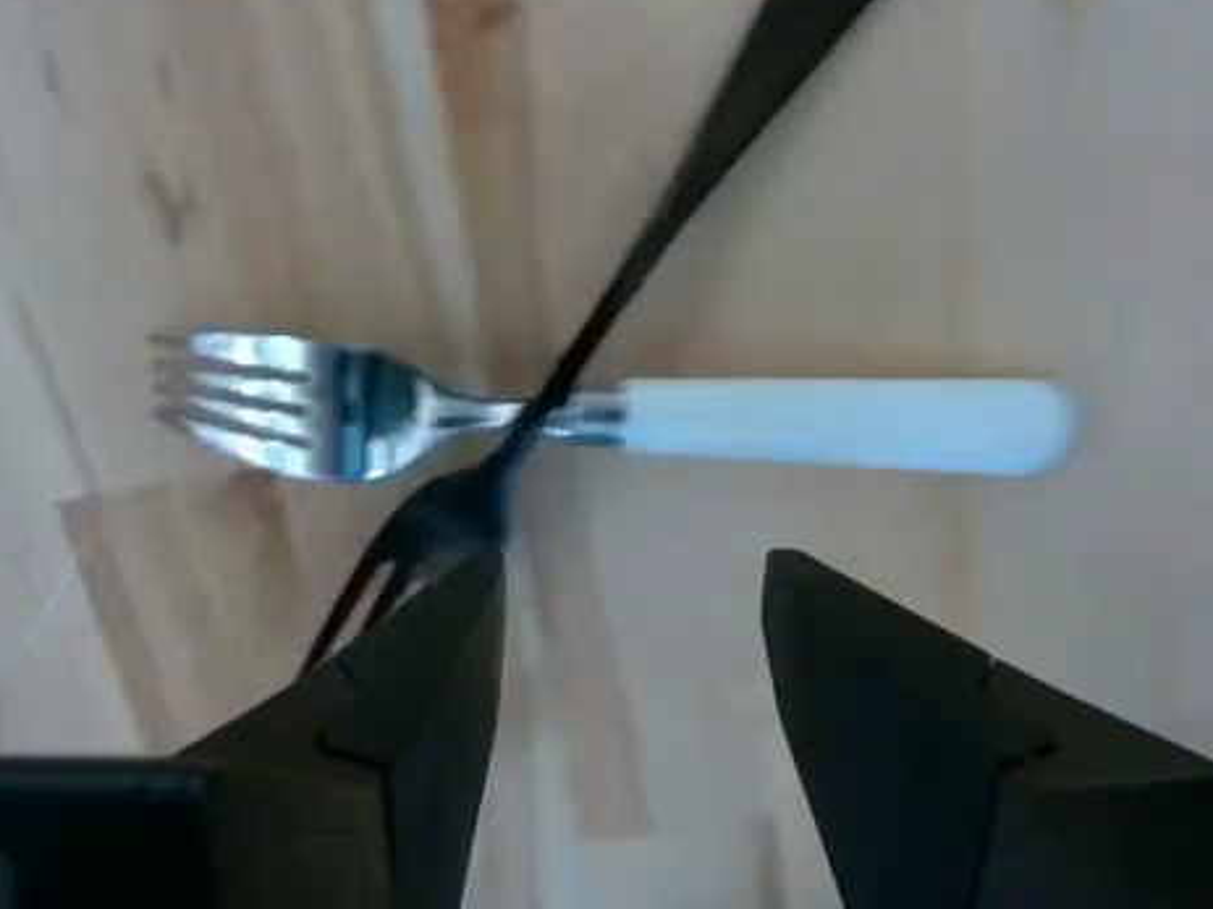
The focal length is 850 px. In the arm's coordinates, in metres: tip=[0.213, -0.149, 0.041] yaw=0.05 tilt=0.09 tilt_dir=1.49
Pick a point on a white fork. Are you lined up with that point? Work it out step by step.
White fork: pixel (616, 417)
Where the gripper would land: (619, 473)
Offset right in the picture ≈ -0.002 m
Offset up in the picture ≈ 0.013 m
Picture right, in the arm's axes = (cos(yaw), sin(yaw)) = (cos(0.05), sin(0.05)) = (0.999, 0.050)
Picture up, in the arm's axes = (-sin(yaw), cos(yaw)) = (-0.050, 0.999)
Move = offset right · picture right + offset up · picture up = -0.002 · (0.999, 0.050) + 0.013 · (-0.050, 0.999) = (-0.003, 0.013) m
Target = tip + move = (0.213, -0.149) + (-0.003, 0.013) = (0.210, -0.136) m
Distance to move = √((-0.003)² + 0.013²) = 0.013 m
Lined up (within 0.02 m)? 0.013 < 0.02, so yes
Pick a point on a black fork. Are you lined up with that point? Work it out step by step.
Black fork: pixel (713, 150)
Where the gripper would land: (619, 473)
Offset right in the picture ≈ 0.015 m
Offset up in the picture ≈ 0.058 m
Picture right, in the arm's axes = (cos(yaw), sin(yaw)) = (cos(0.05), sin(0.05)) = (0.999, 0.050)
Picture up, in the arm's axes = (-sin(yaw), cos(yaw)) = (-0.050, 0.999)
Move = offset right · picture right + offset up · picture up = 0.015 · (0.999, 0.050) + 0.058 · (-0.050, 0.999) = (0.012, 0.059) m
Target = tip + move = (0.213, -0.149) + (0.012, 0.059) = (0.225, -0.090) m
Distance to move = √(0.012² + 0.059²) = 0.060 m
Lined up (within 0.02 m)? 0.060 ≥ 0.02, so no
